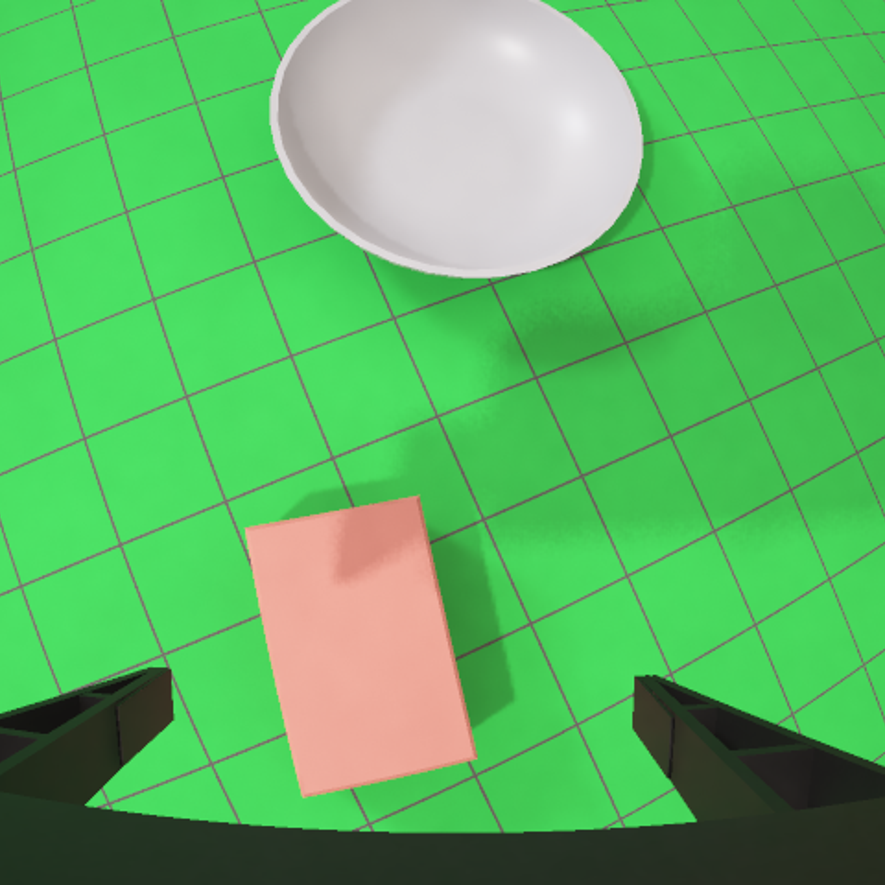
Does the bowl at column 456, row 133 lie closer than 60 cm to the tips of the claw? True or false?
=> True
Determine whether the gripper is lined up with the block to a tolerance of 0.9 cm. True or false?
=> False
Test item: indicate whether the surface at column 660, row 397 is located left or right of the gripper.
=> right
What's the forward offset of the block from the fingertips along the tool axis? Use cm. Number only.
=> 8.9
